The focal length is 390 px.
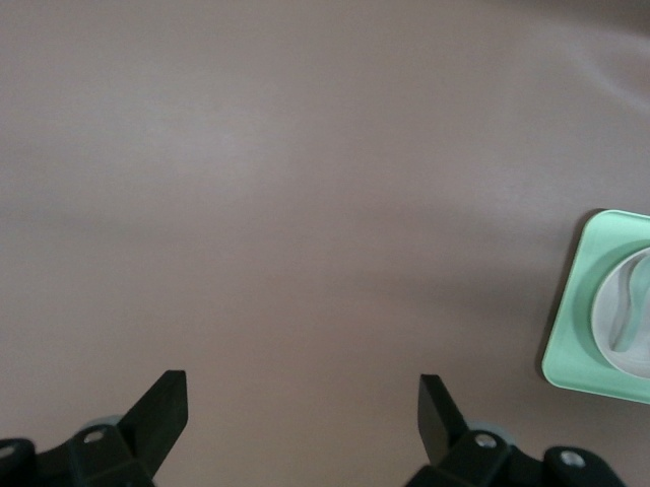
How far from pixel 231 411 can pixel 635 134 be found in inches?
27.21

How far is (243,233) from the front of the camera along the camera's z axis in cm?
55.2

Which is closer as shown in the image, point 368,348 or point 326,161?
point 326,161

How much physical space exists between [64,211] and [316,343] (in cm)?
40.4

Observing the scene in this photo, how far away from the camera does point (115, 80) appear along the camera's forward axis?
1.711 feet

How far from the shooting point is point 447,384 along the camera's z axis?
1.910ft

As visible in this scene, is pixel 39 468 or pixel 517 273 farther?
pixel 517 273

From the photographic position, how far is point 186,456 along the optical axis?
0.610 metres

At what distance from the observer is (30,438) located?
610mm

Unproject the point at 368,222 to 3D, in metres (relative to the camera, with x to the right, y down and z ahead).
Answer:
(0.055, -0.035, 0.547)

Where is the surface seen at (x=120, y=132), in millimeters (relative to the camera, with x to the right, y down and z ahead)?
(-283, -158, 532)

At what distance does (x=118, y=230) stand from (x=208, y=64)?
10.31 inches

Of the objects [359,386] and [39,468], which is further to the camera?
[359,386]

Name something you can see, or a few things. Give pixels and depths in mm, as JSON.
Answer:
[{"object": "plate", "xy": [615, 315], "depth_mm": 547}, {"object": "tray", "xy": [573, 325], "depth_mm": 560}]

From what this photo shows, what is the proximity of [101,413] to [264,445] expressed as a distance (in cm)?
25.7

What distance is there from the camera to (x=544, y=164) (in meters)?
0.530

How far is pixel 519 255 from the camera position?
0.551m

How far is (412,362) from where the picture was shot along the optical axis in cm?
57.8
